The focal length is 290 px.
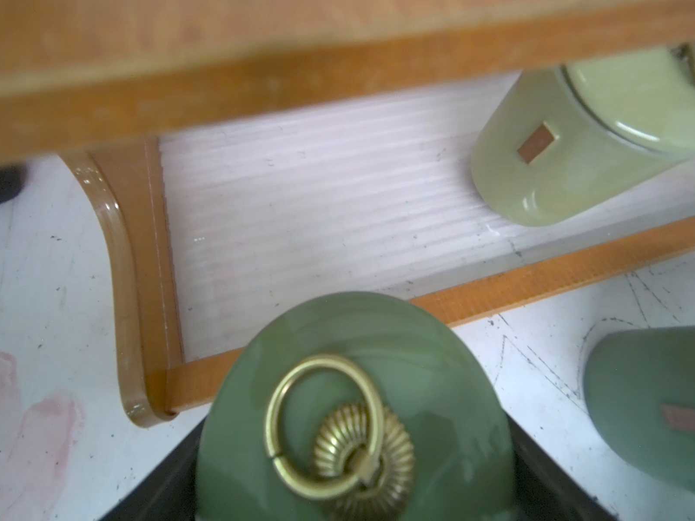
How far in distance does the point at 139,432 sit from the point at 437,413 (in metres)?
0.172

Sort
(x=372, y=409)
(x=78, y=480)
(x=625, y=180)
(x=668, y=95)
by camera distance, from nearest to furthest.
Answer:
(x=372, y=409) → (x=668, y=95) → (x=625, y=180) → (x=78, y=480)

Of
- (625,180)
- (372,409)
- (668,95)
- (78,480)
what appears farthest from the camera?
(78,480)

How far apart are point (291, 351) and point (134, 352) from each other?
10.4 centimetres

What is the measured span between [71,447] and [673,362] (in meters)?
0.308

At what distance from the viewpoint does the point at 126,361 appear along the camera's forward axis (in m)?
0.132

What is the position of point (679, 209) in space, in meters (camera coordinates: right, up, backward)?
(0.252, 0.036, -0.215)

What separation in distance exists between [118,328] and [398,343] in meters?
0.132

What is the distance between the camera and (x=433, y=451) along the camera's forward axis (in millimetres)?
65

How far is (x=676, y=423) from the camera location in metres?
0.133

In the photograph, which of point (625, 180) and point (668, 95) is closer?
point (668, 95)

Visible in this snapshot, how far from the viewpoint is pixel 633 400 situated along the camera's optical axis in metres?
0.153

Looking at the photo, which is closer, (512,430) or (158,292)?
(512,430)

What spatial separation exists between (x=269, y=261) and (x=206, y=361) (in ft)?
0.205

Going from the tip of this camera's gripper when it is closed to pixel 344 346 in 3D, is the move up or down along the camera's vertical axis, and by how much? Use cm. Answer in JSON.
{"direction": "up", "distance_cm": 2.9}

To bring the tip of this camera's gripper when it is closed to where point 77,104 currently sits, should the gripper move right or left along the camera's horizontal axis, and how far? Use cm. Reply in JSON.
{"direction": "left", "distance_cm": 3.1}

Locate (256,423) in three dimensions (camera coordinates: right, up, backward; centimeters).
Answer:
(-1.9, -3.3, -6.4)

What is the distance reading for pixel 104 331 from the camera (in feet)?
0.566

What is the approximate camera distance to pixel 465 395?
70mm

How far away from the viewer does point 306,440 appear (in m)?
0.063

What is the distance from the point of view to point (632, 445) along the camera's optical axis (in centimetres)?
15.9

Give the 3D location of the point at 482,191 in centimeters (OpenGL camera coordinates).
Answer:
(8.7, 4.2, -18.5)

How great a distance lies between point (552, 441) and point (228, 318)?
20.6 cm

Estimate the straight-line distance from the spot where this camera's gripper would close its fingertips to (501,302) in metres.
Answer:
0.114

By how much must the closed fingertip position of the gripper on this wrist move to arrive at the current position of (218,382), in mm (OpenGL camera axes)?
(-66, -8, -51)

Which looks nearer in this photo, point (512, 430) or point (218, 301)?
point (512, 430)

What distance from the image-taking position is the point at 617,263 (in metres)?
0.179
